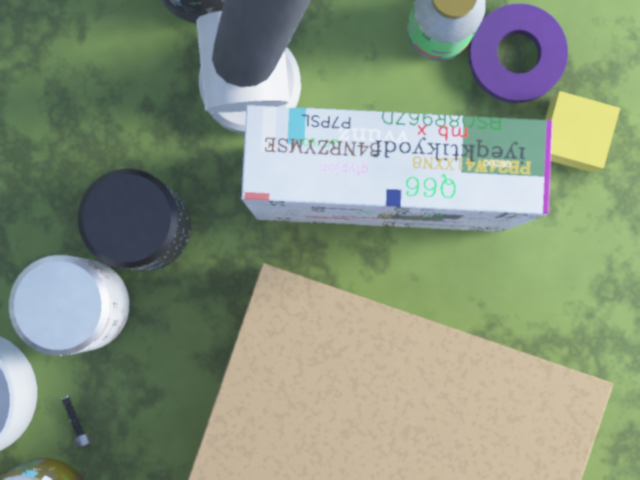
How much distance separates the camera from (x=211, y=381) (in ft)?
3.950

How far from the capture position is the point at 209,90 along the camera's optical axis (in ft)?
3.500

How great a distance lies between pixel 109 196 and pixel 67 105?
0.150 meters

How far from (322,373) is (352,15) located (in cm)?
27.4

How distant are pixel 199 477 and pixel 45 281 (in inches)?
6.60

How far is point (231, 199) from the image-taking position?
1209 mm

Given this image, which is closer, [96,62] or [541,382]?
[541,382]

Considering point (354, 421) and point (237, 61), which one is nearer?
point (237, 61)

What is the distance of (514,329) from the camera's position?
1.205m

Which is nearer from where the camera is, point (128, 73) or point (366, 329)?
point (366, 329)

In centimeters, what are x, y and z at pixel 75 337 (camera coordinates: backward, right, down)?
(-108.3, -16.0, 6.4)

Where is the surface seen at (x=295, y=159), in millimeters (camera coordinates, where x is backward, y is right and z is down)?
(-957, -14, -47)

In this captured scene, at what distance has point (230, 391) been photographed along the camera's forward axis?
111.4cm

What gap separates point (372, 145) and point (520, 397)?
0.813 feet

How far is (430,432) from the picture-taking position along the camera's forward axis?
1113mm

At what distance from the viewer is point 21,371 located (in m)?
1.162

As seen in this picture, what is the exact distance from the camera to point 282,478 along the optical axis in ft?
3.649
